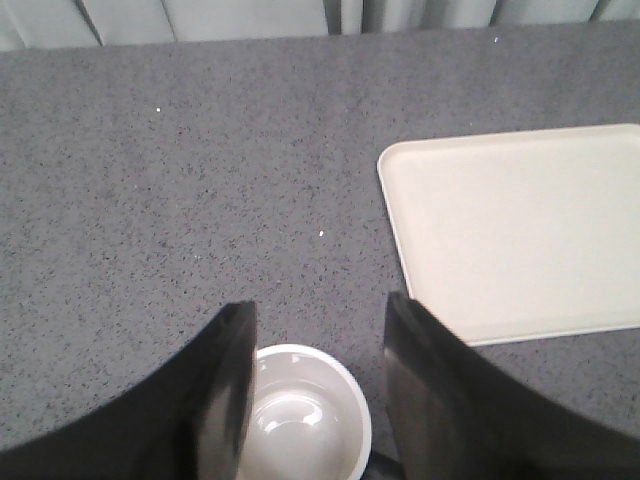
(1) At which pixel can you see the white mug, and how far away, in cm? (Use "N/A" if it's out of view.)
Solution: (301, 421), 36 cm
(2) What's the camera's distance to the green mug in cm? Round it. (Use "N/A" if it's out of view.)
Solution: N/A
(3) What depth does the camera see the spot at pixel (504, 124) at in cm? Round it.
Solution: 53 cm
